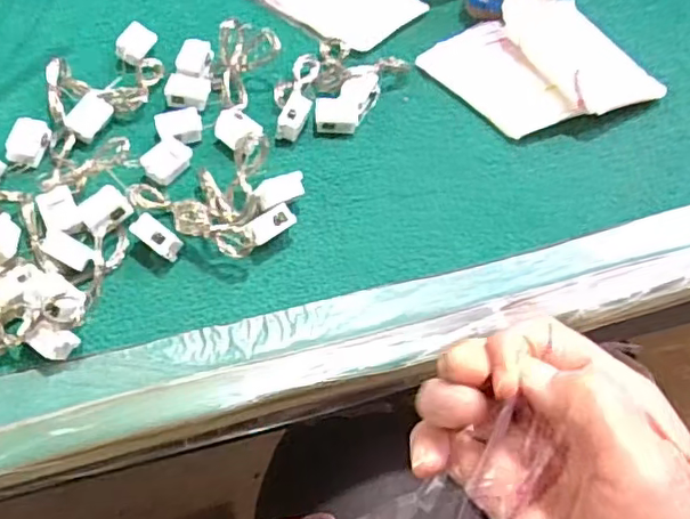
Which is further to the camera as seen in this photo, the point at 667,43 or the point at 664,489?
the point at 667,43

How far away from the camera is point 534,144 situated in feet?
1.471

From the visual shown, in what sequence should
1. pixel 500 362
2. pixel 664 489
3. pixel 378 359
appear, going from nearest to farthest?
pixel 664 489
pixel 500 362
pixel 378 359

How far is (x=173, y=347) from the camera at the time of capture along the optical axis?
1.137ft

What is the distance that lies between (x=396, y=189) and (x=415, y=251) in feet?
0.156

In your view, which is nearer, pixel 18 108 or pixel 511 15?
pixel 18 108

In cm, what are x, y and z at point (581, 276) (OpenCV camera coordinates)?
(13.4, 1.0, 39.5)

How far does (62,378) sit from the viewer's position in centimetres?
33.1

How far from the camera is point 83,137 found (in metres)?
0.408

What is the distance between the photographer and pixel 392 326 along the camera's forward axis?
0.365 metres

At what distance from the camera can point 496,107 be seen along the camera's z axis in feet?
1.514

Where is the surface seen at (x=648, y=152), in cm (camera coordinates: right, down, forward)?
(19.7, -7.0, 45.6)

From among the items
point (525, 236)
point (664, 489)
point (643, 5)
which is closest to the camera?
point (664, 489)

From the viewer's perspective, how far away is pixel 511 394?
0.239 meters

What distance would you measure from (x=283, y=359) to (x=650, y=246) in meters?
0.227

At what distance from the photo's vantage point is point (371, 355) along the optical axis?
354 millimetres

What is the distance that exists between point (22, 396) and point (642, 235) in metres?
0.361

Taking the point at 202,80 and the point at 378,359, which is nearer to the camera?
the point at 378,359

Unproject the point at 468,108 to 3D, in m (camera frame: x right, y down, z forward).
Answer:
(0.082, -0.102, 0.462)

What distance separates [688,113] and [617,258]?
0.145m

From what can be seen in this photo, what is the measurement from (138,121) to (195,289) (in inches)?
5.31

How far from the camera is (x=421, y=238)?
1.307 ft

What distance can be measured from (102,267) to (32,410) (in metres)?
0.084
